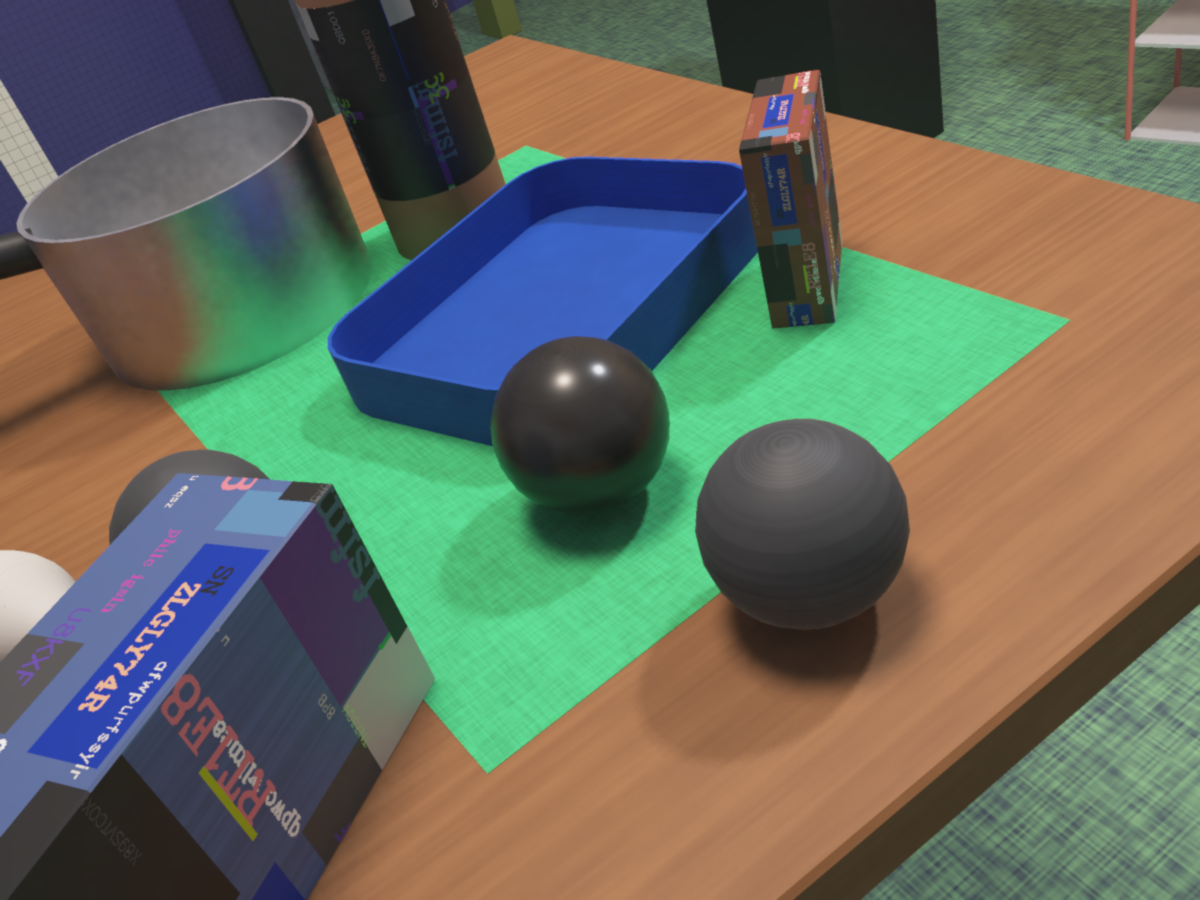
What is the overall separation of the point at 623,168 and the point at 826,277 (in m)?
0.180

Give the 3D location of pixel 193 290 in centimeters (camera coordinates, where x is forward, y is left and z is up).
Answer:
(55.8, 20.9, 8.2)

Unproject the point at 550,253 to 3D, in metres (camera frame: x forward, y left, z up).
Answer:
(0.604, 0.028, 0.109)

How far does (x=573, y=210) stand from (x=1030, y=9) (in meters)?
2.433

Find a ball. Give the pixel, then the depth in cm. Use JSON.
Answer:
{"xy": [580, 425], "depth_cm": 38.1}

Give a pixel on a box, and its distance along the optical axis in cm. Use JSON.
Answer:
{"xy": [793, 199], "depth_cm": 45.2}

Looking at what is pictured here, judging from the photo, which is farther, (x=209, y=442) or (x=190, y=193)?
(x=190, y=193)

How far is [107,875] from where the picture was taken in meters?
0.256

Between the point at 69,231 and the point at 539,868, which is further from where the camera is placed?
the point at 69,231

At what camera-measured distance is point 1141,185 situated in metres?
1.890

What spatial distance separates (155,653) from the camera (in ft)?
0.926

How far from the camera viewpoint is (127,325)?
572mm

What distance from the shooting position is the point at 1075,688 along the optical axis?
331mm

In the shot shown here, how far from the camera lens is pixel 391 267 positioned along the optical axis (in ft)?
2.132

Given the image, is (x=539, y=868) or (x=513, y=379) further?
(x=513, y=379)

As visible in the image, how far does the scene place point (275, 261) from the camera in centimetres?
57.2

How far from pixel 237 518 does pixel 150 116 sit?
3.421m

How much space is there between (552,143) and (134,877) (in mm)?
576

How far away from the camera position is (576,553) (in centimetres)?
41.1
